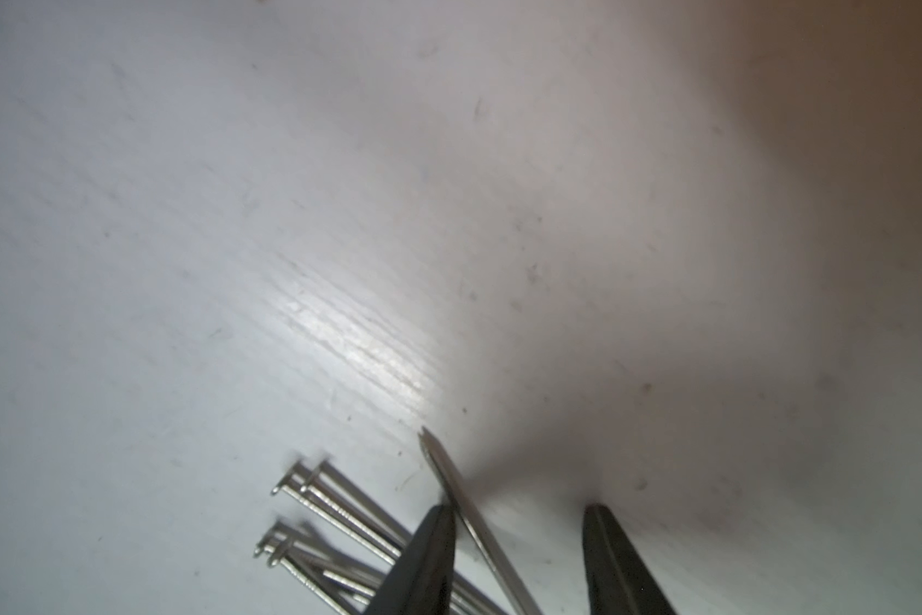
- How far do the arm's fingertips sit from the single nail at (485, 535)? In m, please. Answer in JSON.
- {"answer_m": 0.009}
